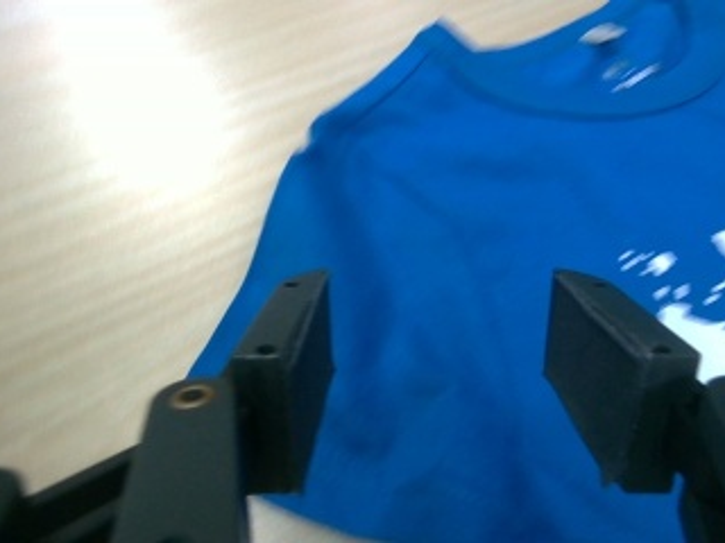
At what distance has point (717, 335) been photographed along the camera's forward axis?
5.61 inches

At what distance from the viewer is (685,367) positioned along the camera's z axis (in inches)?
2.54

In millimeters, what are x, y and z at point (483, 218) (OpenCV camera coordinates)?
(44, -19, 173)

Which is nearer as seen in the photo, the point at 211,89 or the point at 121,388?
the point at 121,388

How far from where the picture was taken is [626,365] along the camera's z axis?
6.9 centimetres

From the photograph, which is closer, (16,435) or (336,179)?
(16,435)

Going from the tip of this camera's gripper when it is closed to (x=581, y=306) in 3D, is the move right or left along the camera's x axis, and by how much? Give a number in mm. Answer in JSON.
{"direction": "right", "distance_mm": 20}

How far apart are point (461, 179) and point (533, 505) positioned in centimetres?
11.2

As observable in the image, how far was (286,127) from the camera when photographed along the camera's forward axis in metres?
0.203

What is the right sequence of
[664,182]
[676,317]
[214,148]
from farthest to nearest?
[214,148]
[664,182]
[676,317]

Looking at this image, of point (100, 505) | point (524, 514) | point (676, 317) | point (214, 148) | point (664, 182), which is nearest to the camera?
point (100, 505)

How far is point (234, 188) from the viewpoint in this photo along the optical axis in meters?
0.189

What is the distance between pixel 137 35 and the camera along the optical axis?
0.241 m

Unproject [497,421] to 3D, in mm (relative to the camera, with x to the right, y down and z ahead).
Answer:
(39, 43, 138)

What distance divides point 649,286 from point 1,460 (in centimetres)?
20.1

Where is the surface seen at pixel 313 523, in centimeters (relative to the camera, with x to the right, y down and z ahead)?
(-1.2, 6.6, 13.0)

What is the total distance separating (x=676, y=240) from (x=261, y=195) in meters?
0.149

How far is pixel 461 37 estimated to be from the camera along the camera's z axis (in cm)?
21.5

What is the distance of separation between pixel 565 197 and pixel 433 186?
0.048m

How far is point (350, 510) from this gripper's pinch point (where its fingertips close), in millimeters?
62

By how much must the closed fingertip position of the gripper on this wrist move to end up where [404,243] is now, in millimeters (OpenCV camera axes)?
(-4, -17, 58)

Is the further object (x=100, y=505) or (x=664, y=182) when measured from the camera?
(x=664, y=182)

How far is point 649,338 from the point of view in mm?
69

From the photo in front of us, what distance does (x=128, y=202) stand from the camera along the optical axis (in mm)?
189

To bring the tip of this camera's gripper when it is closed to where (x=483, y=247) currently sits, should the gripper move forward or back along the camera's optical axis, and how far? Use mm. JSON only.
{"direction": "forward", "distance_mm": 55}

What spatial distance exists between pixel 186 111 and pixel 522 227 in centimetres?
14.6

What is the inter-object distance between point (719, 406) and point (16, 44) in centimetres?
30.2
